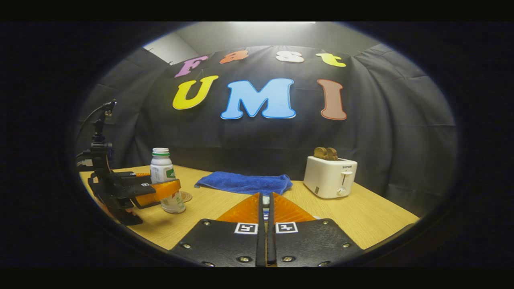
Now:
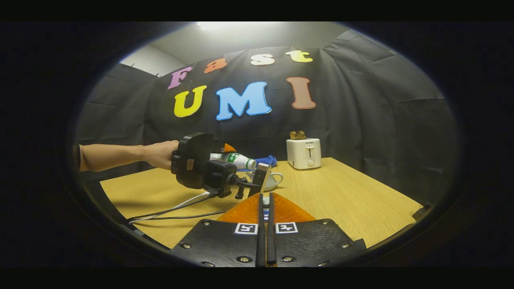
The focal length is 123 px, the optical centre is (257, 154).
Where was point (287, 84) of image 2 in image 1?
[317, 86]
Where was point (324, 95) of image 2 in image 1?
[355, 106]
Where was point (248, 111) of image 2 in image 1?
[264, 113]
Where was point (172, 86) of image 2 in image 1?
[180, 74]
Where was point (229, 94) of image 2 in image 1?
[243, 88]
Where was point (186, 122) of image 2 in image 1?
[184, 116]
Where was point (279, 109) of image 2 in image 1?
[304, 116]
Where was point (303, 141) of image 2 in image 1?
[339, 164]
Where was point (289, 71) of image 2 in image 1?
[320, 73]
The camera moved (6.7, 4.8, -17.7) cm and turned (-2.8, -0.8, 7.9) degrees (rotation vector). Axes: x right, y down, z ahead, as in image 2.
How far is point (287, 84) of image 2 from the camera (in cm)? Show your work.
Match in image 1: (317, 86)
Lens distortion: too large to triangulate
Depth by eye ≈ 64.0 cm
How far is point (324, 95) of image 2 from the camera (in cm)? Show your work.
Match in image 1: (355, 106)
Lens distortion: too large to triangulate
Depth by eye ≈ 61.3 cm
